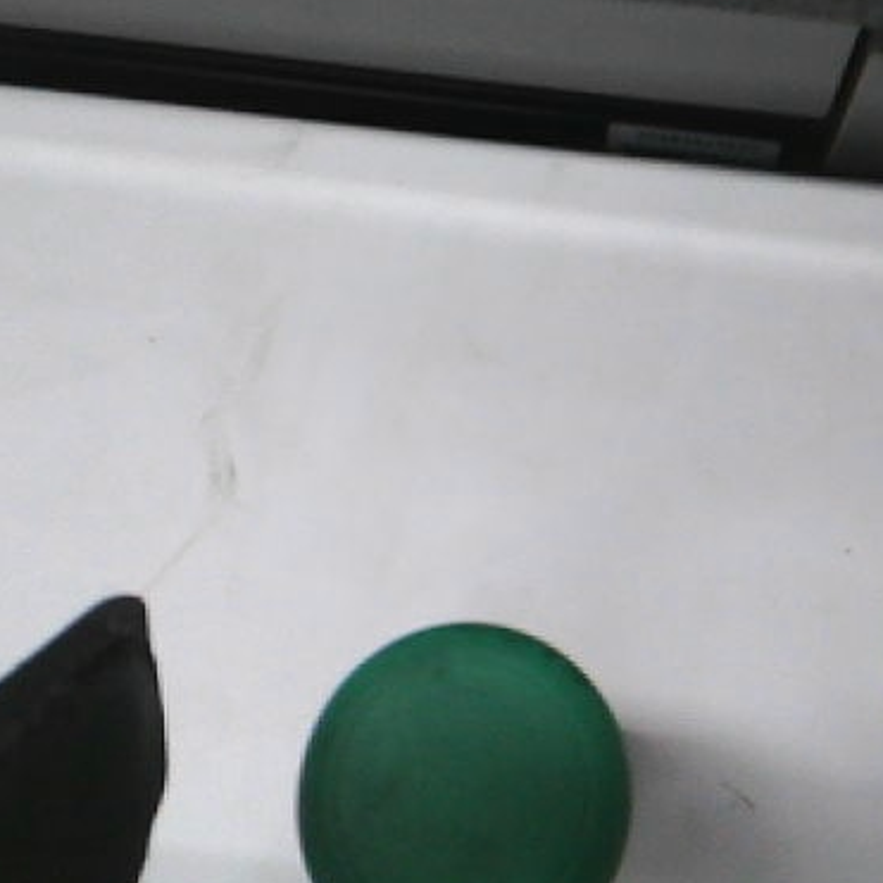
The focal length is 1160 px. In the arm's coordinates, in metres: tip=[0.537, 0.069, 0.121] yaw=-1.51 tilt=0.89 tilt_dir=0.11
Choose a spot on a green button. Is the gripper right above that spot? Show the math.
Green button: at (465, 791)
Spot straight below the gripper: (551, 706)
Offset right in the image ≈ -0.010 m
Offset up in the image ≈ -0.009 m
Image right, in the arm's axes = (cos(yaw), sin(yaw)) = (cos(-1.51), sin(-1.51)) = (0.061, -0.998)
Image up, in the arm's axes = (-sin(yaw), cos(yaw)) = (0.998, 0.061)
Move = offset right · image right + offset up · image up = -0.010 · (0.061, -0.998) + (-0.009) · (0.998, 0.061) = (-0.010, 0.009) m
Goal = tip + move = (0.537, 0.069) + (-0.010, 0.009) = (0.527, 0.078) m
Distance to move = √((-0.010)² + 0.009²) = 0.013 m
Lined up (within 0.02 m)? 0.013 < 0.02, so yes
